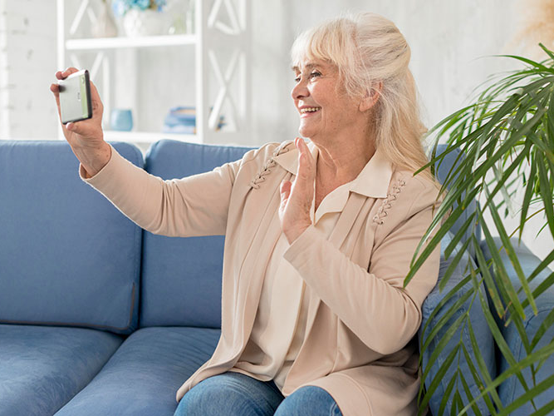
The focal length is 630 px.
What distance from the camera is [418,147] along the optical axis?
1.49 meters

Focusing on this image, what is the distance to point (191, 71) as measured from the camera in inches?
131

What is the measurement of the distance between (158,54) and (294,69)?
6.76 feet

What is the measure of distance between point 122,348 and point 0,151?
0.72 metres

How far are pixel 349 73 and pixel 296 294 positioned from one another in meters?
0.51

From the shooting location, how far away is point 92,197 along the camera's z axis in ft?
6.13

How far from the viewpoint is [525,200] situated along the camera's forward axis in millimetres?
806

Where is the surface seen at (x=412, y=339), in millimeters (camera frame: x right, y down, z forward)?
(301, 293, 1397)

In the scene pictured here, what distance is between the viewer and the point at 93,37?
3.26m

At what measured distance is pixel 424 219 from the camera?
134cm

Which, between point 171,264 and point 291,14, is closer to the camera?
point 171,264

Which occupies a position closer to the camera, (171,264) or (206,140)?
(171,264)

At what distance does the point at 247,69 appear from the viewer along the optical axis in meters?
3.02

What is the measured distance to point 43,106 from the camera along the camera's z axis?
3.51 meters

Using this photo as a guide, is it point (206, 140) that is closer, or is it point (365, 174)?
point (365, 174)

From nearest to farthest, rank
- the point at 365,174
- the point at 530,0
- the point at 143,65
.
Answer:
the point at 365,174
the point at 530,0
the point at 143,65

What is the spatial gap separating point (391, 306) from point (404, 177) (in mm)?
327

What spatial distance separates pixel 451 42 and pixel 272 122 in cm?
95

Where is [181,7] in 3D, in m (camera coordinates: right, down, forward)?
(-0.49, -1.02, 3.20)

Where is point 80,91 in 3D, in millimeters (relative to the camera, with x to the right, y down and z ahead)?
(-392, -231, 1252)

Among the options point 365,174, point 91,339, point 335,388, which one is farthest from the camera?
point 91,339

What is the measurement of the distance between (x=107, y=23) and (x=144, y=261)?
173 cm

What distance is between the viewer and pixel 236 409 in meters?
1.24
